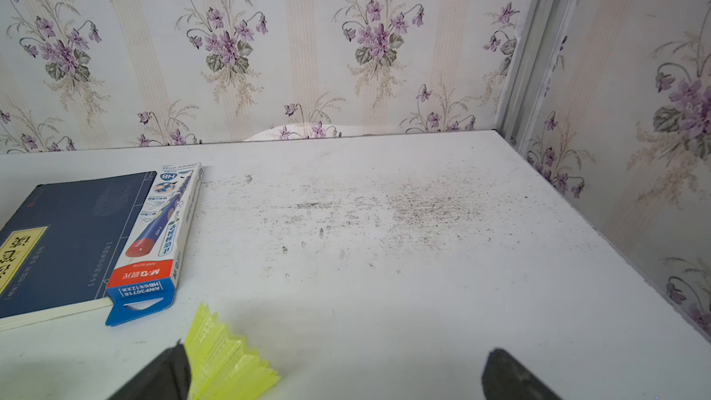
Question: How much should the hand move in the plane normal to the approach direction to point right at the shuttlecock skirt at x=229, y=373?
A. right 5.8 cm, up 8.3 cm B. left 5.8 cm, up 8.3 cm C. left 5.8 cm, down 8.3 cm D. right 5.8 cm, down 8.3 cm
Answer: C

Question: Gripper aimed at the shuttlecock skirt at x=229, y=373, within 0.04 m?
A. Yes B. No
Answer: B

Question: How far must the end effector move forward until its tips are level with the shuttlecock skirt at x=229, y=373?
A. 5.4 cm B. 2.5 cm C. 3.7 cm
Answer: A

